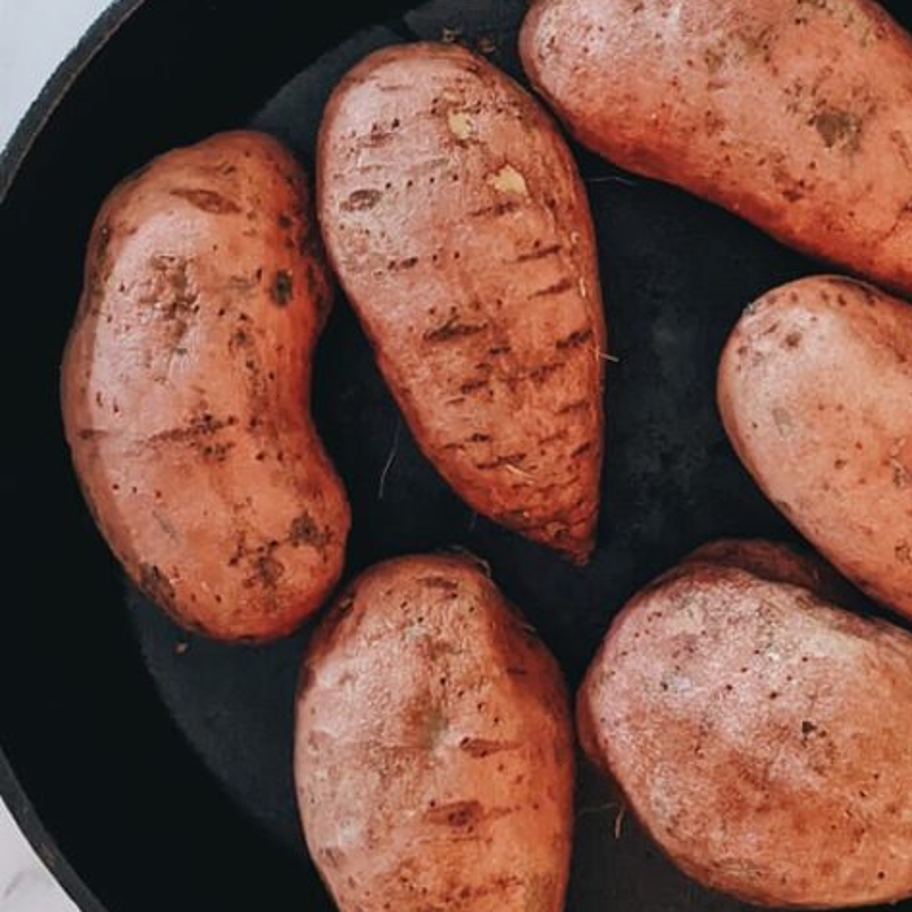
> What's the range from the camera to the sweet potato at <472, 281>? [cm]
70.7
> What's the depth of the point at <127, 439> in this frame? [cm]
70.7
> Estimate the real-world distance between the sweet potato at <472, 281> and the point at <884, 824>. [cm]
16.1
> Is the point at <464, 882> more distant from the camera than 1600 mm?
no
